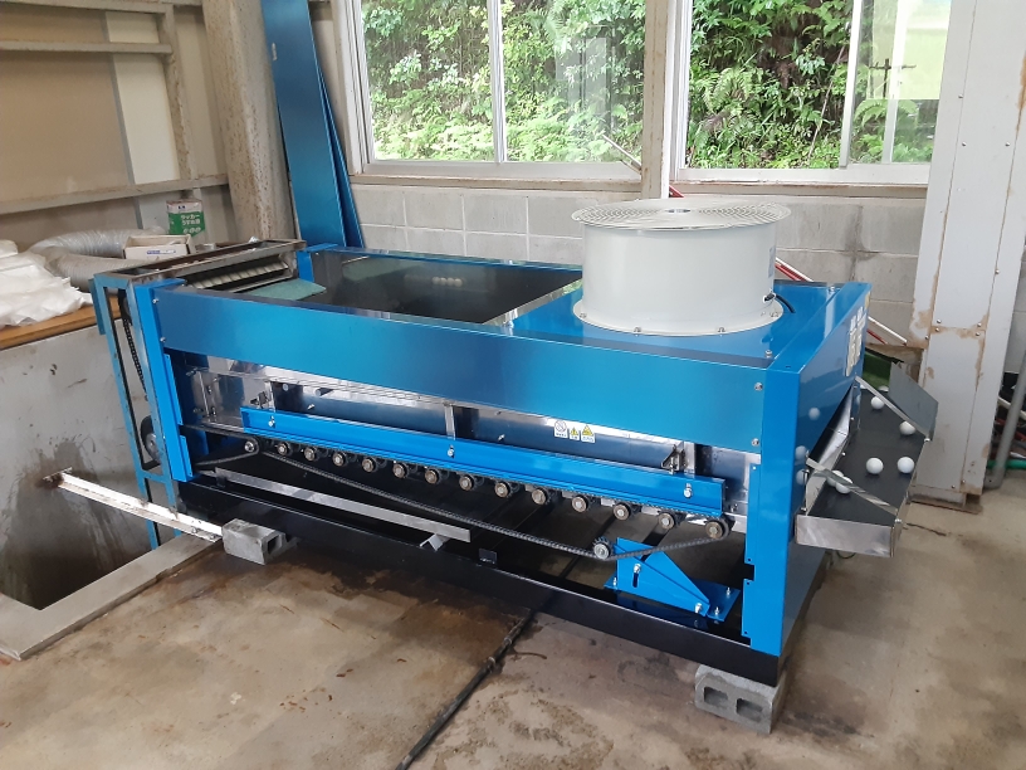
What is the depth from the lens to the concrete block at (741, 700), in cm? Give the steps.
Edge pixels: (694, 699), (784, 699)
Real size parallel to the image plane ≈ 23.0 cm
Apparent size = 784 - 694 = 90 px
Focal length ≈ 800 px
Depth = focal length × real size / apparent size = 800 × 23.0 / 90 = 204.4 cm
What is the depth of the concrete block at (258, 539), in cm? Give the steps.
Edge pixels: (223, 525), (294, 546)
Real size parallel to the image plane ≈ 26.8 cm
Apparent size = √((294 - 223)² + (546 - 525)²) = 74 px
Depth = focal length × real size / apparent size = 800 × 26.8 / 74 = 289.7 cm
